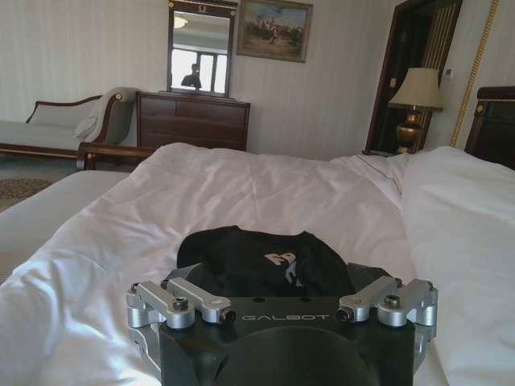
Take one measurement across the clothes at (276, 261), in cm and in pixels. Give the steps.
Physical span ≈ 35.7 cm
Opposite edges: (177, 261), (344, 261)
Span in the image = 344 − 177 = 167 px
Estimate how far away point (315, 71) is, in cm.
370.4
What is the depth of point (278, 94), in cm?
374.6
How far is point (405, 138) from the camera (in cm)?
269.3
